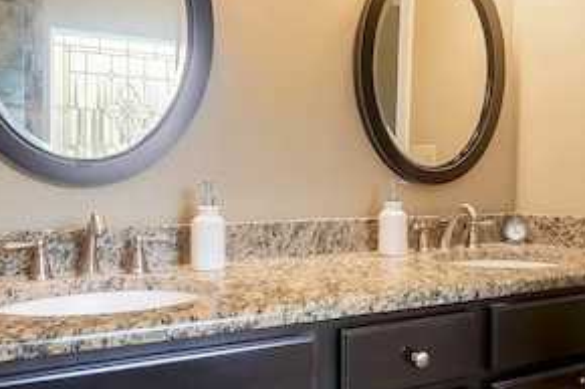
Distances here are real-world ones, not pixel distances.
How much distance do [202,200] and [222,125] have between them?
209mm

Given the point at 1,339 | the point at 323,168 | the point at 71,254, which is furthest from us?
the point at 323,168

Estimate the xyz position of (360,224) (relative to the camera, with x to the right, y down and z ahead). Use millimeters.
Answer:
(205, 92, 1774)

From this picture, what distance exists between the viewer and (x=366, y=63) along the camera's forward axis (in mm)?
1793

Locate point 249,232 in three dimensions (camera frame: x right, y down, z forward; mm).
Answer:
(-115, 103, 1588)

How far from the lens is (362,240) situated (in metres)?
1.78

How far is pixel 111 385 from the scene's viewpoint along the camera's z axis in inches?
34.3

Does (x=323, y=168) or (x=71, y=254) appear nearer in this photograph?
(x=71, y=254)

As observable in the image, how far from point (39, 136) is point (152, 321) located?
2.21ft

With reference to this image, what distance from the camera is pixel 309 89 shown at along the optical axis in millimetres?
1721

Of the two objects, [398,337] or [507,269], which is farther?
[507,269]

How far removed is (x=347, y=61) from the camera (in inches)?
70.3

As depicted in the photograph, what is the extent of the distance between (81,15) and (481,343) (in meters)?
1.19

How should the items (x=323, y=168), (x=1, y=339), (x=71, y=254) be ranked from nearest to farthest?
(x=1, y=339), (x=71, y=254), (x=323, y=168)

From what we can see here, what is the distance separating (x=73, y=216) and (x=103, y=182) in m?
0.11

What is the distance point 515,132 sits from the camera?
211 cm

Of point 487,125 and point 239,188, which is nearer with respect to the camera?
point 239,188

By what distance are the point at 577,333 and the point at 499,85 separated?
0.97m

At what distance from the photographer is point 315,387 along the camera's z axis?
3.47ft

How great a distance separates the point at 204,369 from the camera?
944 mm

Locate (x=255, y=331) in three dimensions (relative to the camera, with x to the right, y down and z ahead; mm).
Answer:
(-62, 231, 997)

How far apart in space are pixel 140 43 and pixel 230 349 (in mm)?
852

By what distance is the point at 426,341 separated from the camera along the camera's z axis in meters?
1.19
